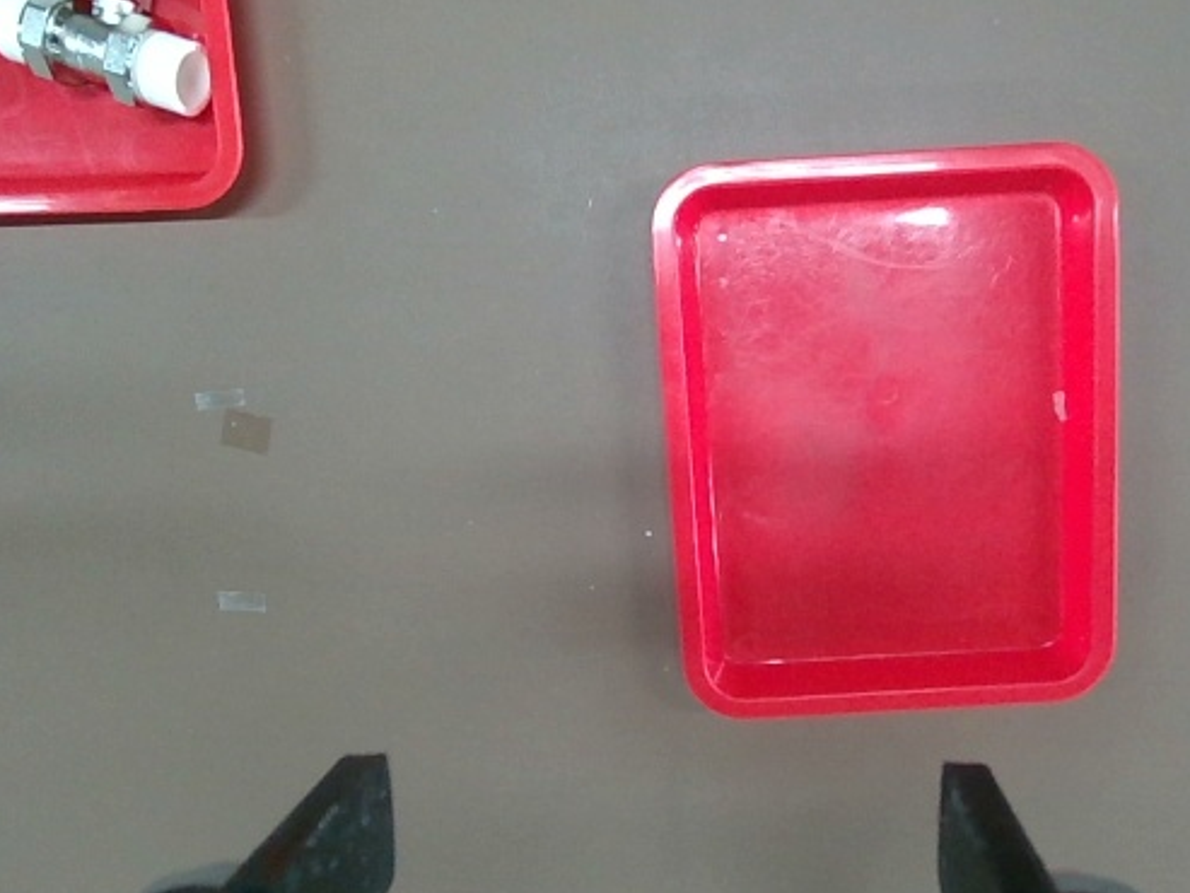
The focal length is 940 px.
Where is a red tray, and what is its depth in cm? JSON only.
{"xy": [889, 329], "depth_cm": 56.4}
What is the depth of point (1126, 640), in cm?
59.5
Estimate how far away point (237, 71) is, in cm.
54.3
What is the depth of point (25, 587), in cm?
60.1
